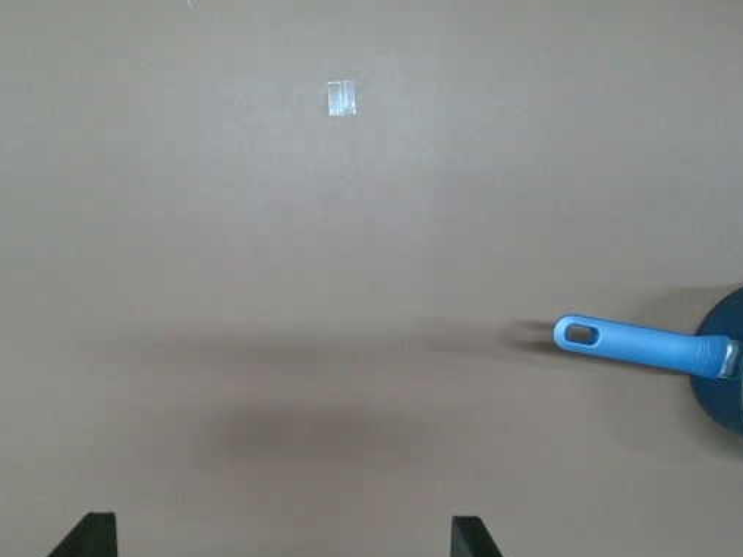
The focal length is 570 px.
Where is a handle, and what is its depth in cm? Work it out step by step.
Location: (639, 345)
Opposite edges: (644, 365), (649, 328)
Apparent size = √((649 - 644)² + (365 - 328)²) = 37 px
Physical size ≈ 3.0 cm
Distance from the camera = focal length · physical size / apparent size = 570 · 3.0 / 37 = 46.2 cm
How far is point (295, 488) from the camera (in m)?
0.579
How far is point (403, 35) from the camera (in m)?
0.508
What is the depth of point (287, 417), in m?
0.566
